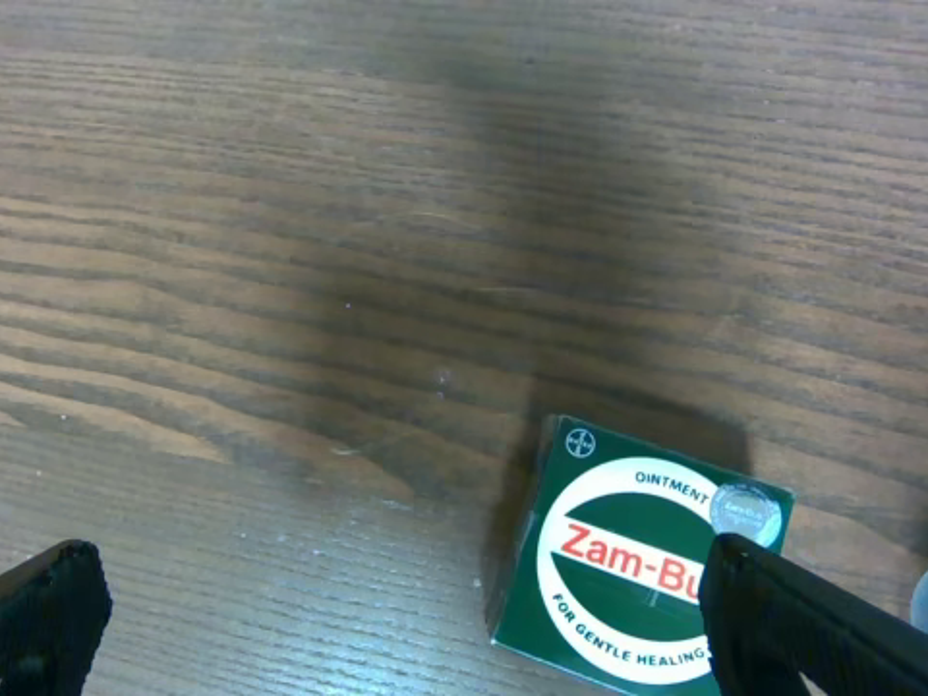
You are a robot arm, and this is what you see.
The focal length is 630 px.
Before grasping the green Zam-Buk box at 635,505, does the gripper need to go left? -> Nope
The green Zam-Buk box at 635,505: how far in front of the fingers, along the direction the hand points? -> Roughly 5.7 centimetres.
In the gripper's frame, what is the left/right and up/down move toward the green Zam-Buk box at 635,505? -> 6.5 centimetres to the right / 3.5 centimetres down.
